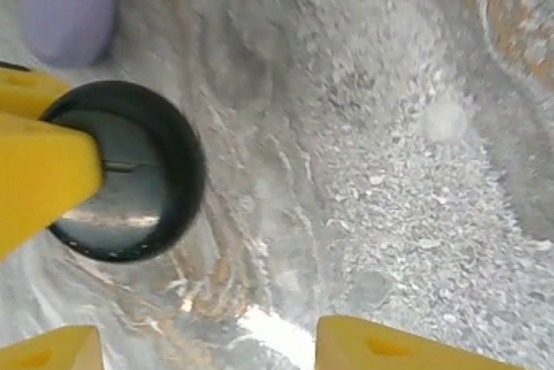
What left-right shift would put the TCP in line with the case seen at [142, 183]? Left by 1.5 centimeters.
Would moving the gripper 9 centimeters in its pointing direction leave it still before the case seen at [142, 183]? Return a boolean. False
